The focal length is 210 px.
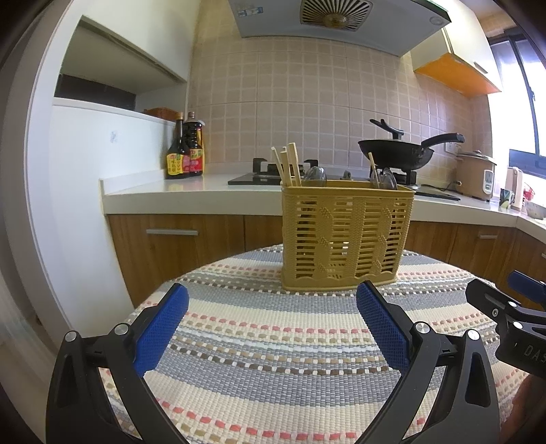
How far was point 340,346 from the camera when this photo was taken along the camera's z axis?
0.189m

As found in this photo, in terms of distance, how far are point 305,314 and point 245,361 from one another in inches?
3.89

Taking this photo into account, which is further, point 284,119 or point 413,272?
point 284,119

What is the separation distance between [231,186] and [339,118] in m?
0.736

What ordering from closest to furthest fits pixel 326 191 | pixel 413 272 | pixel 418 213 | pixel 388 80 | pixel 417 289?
pixel 326 191, pixel 417 289, pixel 413 272, pixel 418 213, pixel 388 80

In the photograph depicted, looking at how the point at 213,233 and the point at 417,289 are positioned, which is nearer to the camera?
the point at 417,289

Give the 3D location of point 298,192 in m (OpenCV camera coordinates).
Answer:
(0.029, -0.040, 0.242)

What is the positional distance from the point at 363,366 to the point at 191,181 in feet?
2.108

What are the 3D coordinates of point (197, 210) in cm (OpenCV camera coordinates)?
(-16.1, -3.4, 42.7)

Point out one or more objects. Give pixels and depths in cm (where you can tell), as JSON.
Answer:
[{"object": "white kitchen counter", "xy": [191, 193], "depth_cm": 41.5}, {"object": "black wok", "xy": [399, 150], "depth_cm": 57.2}, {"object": "tan plastic utensil basket", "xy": [346, 236], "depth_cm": 25.7}, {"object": "rice cooker", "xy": [476, 174]}, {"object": "striped woven cloth", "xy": [273, 342], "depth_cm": 20.1}]

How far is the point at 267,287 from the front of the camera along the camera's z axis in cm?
29.7

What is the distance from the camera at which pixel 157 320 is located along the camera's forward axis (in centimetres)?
7.4

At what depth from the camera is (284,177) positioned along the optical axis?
0.243 metres

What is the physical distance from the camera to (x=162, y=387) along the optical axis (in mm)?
132

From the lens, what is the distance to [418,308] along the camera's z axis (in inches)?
8.82

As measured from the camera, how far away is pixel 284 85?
2.791ft

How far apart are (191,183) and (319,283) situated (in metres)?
0.446

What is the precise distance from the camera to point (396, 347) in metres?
0.061
